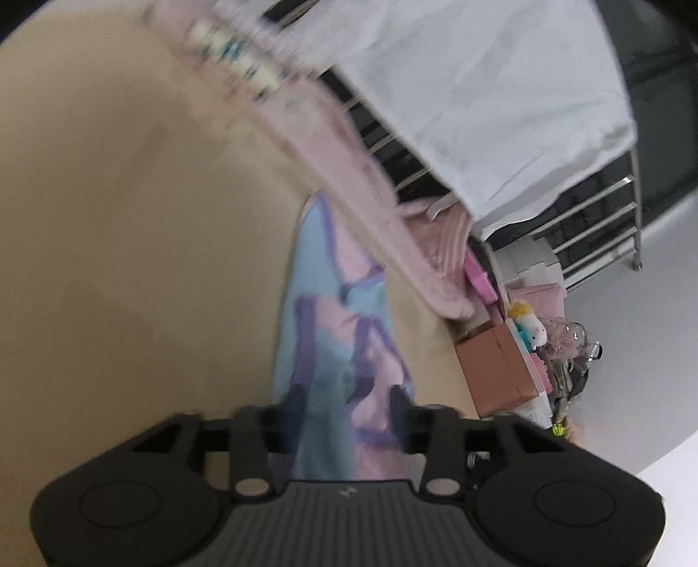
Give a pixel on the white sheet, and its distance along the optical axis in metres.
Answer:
(502, 100), 0.589 metres

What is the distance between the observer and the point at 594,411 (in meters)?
0.886

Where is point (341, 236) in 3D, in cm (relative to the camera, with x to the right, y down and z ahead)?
(-0.8, -9.8, 40.4)

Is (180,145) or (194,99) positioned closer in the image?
(180,145)

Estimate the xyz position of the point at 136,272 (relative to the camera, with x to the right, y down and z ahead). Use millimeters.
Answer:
(-98, -19, 126)

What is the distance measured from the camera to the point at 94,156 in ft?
0.402

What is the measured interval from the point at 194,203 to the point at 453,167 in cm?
66.8

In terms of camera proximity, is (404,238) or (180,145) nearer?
(180,145)

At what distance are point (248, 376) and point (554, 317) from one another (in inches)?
30.56

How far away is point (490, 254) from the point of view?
0.896 metres

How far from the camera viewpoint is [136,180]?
147mm

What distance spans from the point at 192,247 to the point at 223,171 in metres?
0.107

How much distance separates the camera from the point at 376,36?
18.84 inches

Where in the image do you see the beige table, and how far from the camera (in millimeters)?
[131,218], 135 millimeters

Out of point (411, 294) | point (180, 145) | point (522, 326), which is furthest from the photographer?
point (522, 326)

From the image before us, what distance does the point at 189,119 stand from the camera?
22.5cm

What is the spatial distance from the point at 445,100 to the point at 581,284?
1.045m

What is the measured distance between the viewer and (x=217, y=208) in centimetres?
20.8

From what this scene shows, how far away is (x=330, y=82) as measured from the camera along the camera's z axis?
23.30 inches
